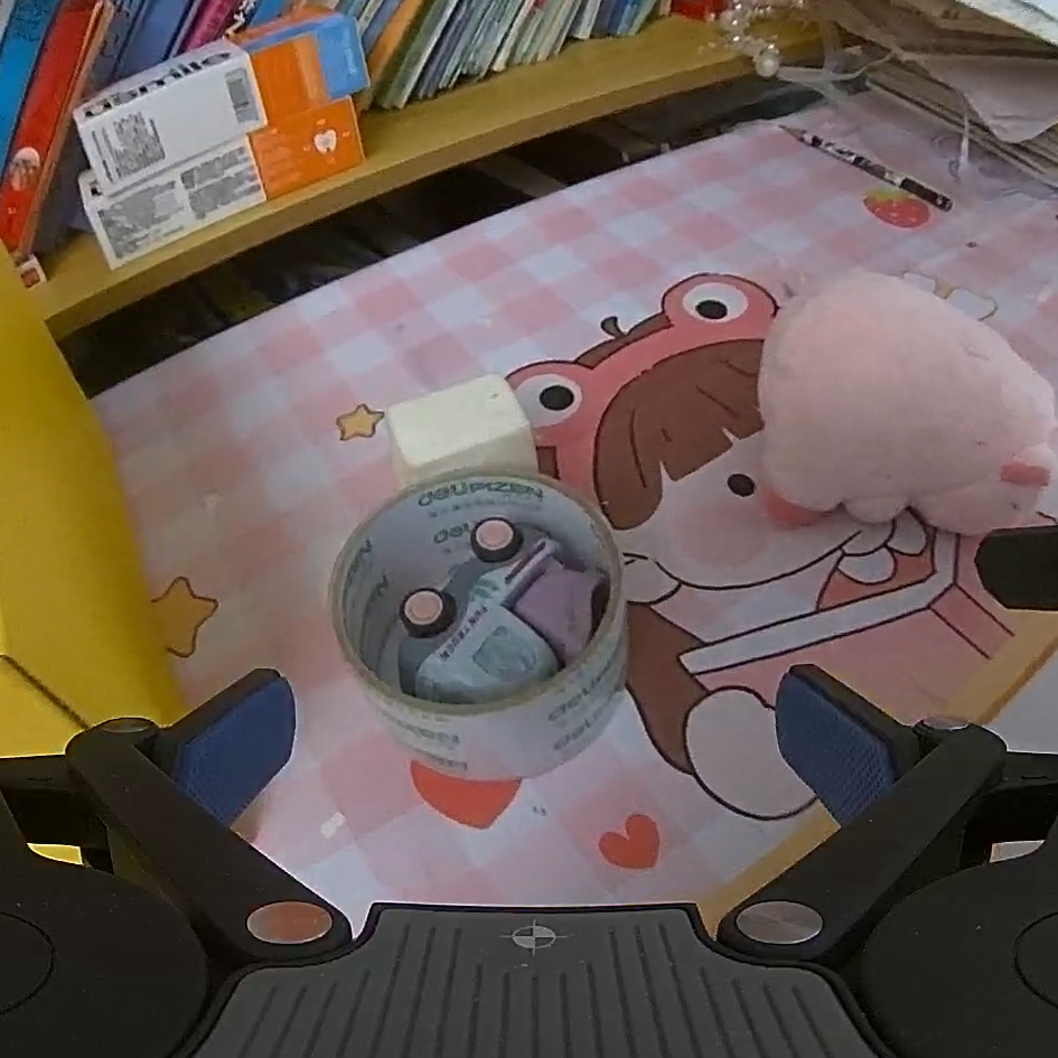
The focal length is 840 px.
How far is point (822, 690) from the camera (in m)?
0.123
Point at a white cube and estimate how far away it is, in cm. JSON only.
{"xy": [458, 427], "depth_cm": 25.4}
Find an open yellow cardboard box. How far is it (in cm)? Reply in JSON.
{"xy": [10, 488], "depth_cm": 17.6}
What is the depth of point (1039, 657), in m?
0.231
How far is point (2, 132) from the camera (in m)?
0.339
